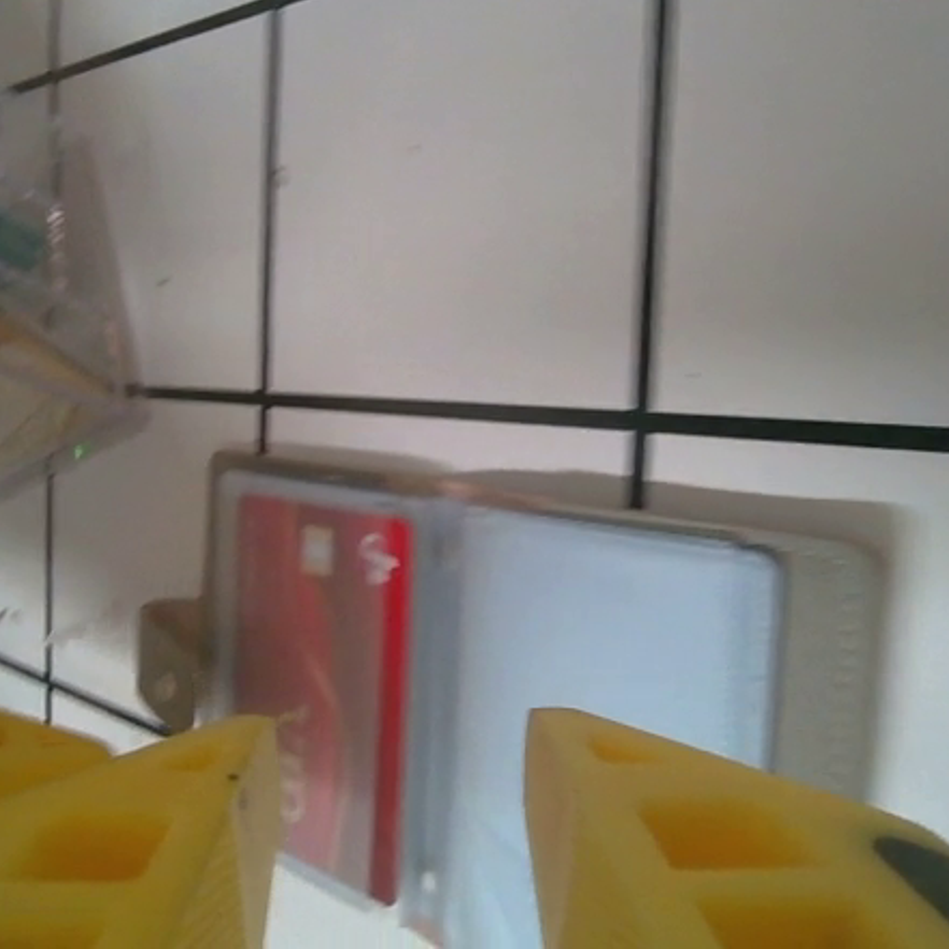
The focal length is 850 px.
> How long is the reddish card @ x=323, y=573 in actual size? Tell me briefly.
It comes to about 87 mm.
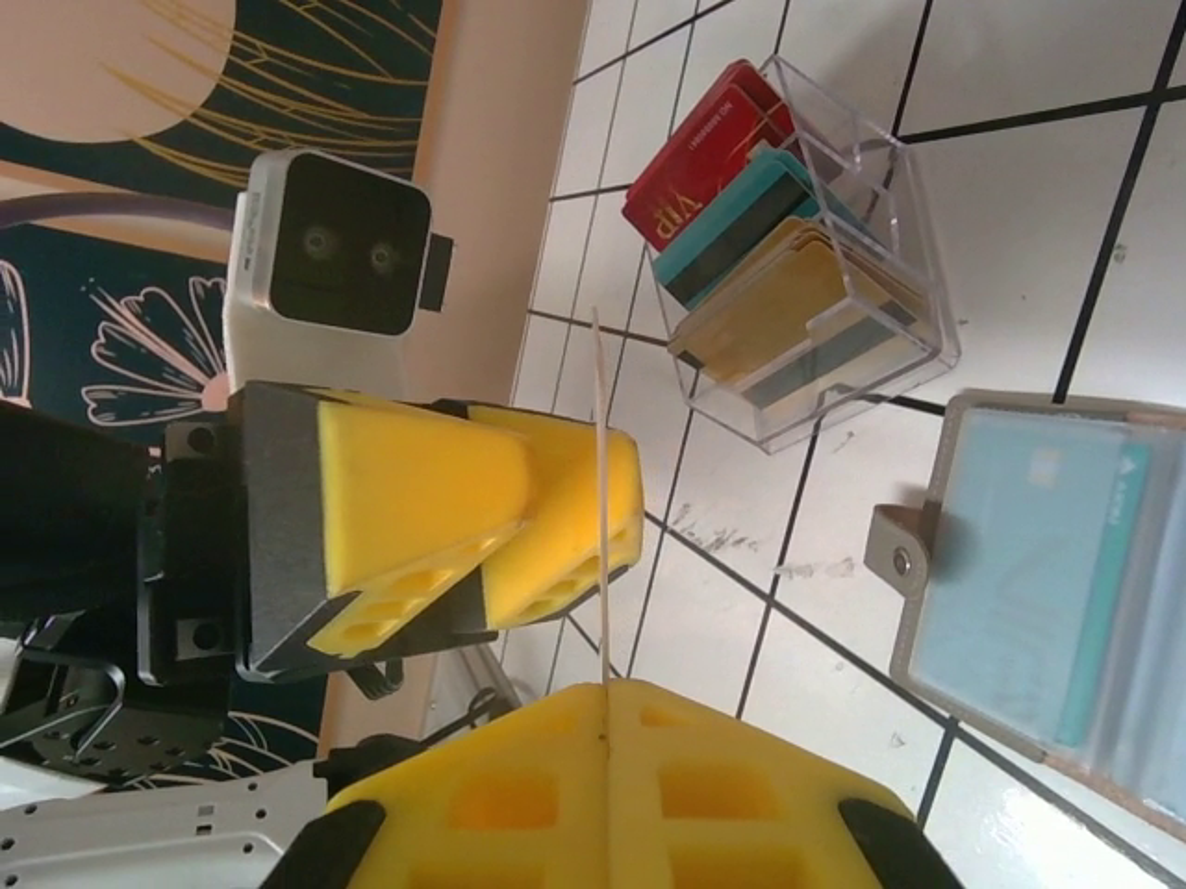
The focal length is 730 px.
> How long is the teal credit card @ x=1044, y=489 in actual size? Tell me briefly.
It comes to about 93 mm.
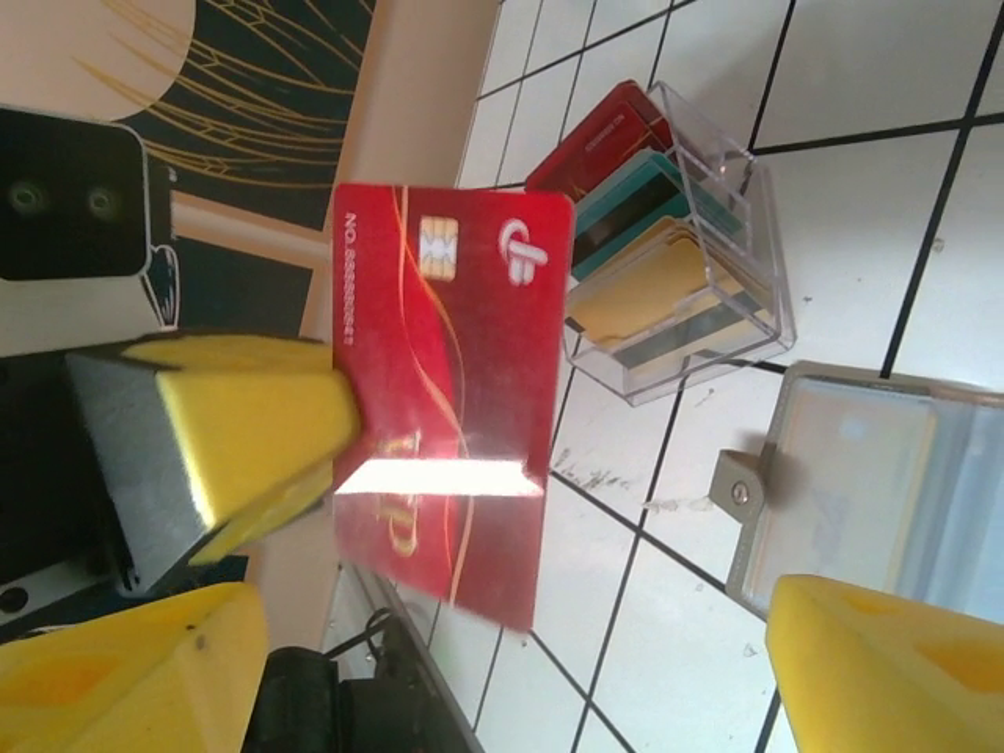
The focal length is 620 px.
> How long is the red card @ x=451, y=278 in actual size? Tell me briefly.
It comes to about 82 mm.
